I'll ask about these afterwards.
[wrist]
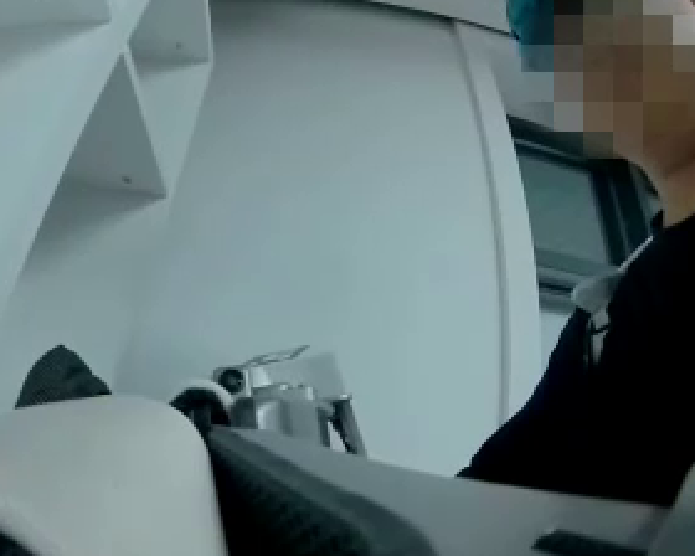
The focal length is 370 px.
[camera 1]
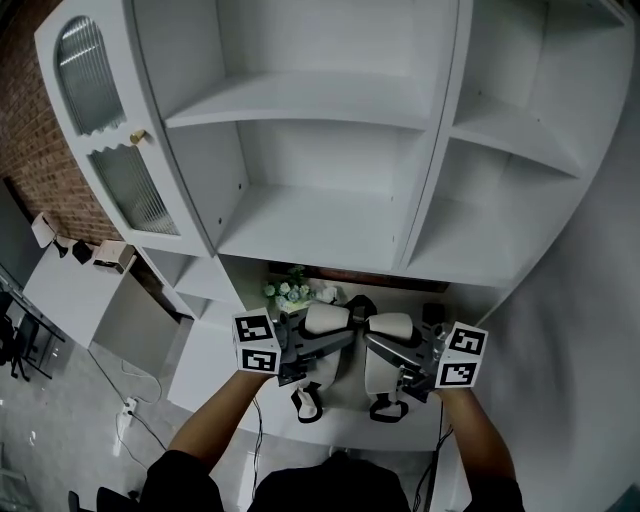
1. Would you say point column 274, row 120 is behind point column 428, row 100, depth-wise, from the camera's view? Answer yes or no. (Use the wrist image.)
No.
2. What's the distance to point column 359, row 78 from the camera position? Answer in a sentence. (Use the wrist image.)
Its depth is about 1112 millimeters.
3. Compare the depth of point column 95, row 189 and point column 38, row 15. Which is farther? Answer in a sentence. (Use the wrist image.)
Point column 95, row 189 is the farther one.
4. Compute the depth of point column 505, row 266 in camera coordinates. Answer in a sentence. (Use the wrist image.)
It's about 996 millimeters away.
